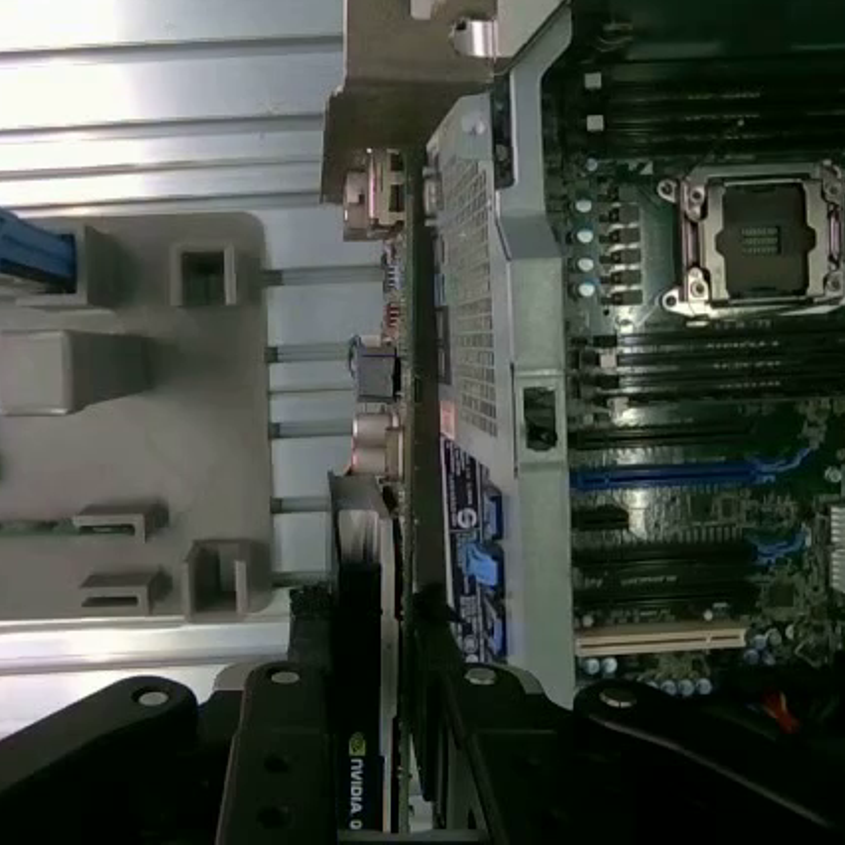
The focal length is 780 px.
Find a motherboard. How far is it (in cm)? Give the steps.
Position in the image: (760, 219)
Edge pixels: (756, 60), (756, 667)
Size in the image = 667 - 60 = 607 px
Real size ≈ 30.5 cm
Distance = focal length × real size / size in the image = 780 × 30.5 / 607 = 39.2 cm
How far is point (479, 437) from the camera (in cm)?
29.9
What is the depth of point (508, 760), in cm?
8.7
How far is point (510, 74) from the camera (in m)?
0.252
